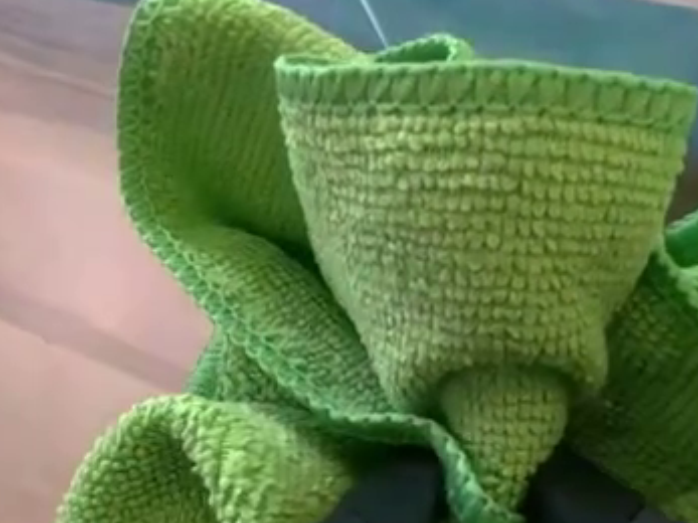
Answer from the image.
fingertips to the bunched lime-green towel near (489, 276) ... 1.5 inches
